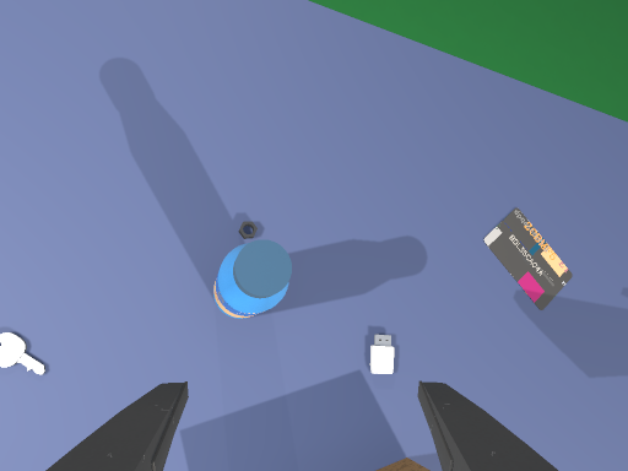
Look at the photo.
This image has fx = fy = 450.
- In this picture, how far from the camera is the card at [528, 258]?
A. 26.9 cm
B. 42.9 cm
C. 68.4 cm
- B. 42.9 cm
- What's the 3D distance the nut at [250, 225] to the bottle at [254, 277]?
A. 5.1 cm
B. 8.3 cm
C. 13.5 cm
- C. 13.5 cm
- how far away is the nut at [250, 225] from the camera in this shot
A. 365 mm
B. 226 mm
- A. 365 mm
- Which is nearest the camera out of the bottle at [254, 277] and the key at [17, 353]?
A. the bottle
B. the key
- A. the bottle
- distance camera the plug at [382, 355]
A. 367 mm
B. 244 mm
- A. 367 mm
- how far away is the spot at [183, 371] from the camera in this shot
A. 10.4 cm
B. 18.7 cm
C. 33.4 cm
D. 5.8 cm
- C. 33.4 cm
